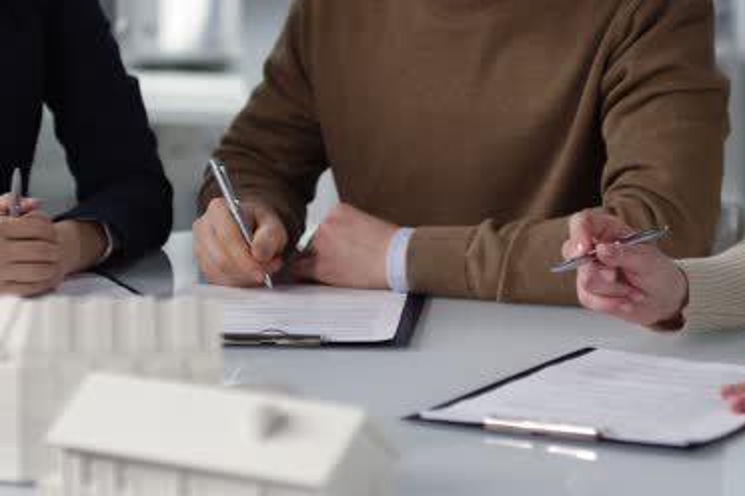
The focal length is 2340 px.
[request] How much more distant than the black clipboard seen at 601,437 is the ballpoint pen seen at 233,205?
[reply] Roughly 2.1 ft farther from the camera.
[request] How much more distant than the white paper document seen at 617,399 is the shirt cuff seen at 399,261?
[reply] Roughly 1.5 ft farther from the camera.
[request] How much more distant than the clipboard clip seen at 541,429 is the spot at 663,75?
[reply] Roughly 2.2 ft farther from the camera.
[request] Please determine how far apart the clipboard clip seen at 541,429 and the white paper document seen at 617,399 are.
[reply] roughly 0.4 ft
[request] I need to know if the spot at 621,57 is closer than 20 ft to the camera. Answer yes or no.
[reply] yes
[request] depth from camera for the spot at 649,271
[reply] 7.0 ft or so.
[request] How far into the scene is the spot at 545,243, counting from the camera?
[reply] Depth: 7.6 ft.
